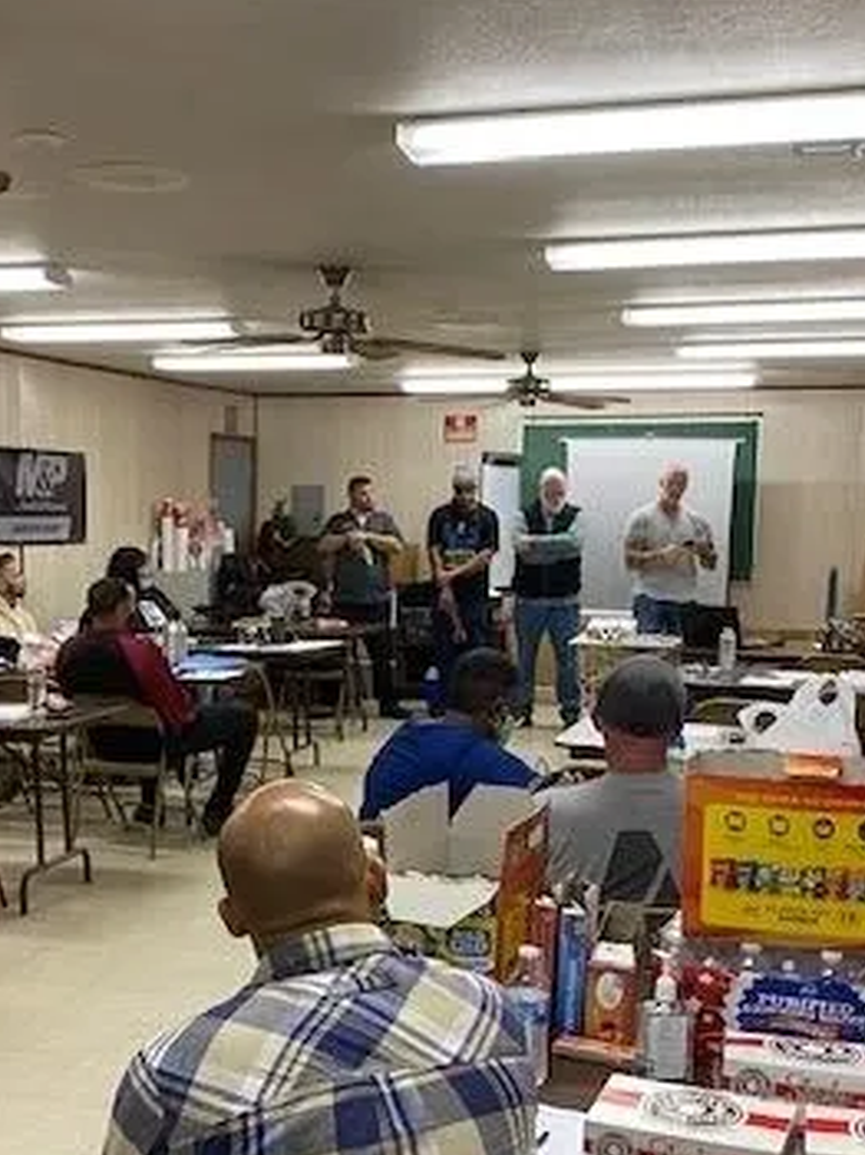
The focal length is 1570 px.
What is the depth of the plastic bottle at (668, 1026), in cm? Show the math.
Edges: (665, 971), (664, 1080)
Real span ≈ 14.6 cm
Span in pixels = √((665 - 664)² + (1080 - 971)²) = 109 px
Depth = focal length × real span / span in pixels = 1570 × 14.6 / 109 = 210.3 cm
